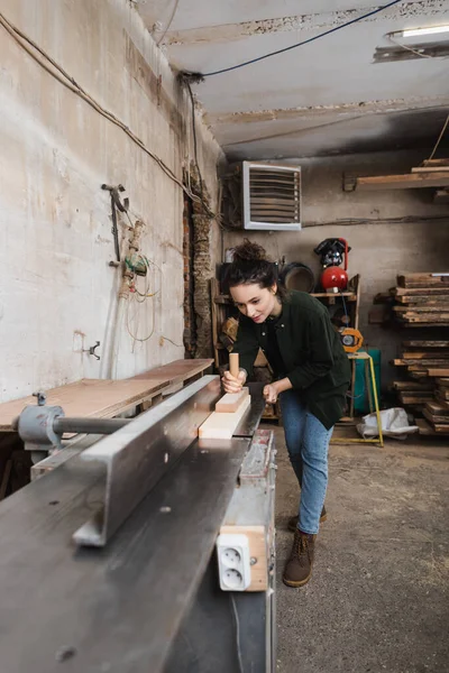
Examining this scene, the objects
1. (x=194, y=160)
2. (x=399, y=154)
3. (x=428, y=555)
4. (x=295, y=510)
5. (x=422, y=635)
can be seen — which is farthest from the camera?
(x=399, y=154)

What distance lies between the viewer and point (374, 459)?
3.51 meters

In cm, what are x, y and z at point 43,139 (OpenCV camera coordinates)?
(-75, -81, 180)

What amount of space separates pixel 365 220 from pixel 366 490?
11.3ft

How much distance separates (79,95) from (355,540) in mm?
2612

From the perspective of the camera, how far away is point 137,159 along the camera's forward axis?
2.79 m

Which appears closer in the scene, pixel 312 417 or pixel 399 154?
pixel 312 417

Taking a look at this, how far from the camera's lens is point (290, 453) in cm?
222

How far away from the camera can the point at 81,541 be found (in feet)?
2.26

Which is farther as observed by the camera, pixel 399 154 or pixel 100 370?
pixel 399 154

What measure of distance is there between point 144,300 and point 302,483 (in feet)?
5.18

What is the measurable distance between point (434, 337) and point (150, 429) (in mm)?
4848

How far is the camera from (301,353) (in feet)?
6.57

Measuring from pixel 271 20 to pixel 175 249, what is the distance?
1.73 m

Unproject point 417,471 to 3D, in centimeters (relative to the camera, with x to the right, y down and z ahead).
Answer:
(143, 100, 323)

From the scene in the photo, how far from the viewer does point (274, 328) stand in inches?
78.0

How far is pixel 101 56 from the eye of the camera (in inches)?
91.1

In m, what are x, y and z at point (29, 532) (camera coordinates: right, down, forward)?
(-0.33, 0.33, 0.74)

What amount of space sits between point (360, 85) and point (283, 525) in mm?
3557

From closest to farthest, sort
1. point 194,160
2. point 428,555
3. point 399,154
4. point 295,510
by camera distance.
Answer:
point 428,555 < point 295,510 < point 194,160 < point 399,154

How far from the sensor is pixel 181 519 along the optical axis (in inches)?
31.5

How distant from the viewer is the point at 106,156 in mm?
2355

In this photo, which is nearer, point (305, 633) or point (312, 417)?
point (305, 633)
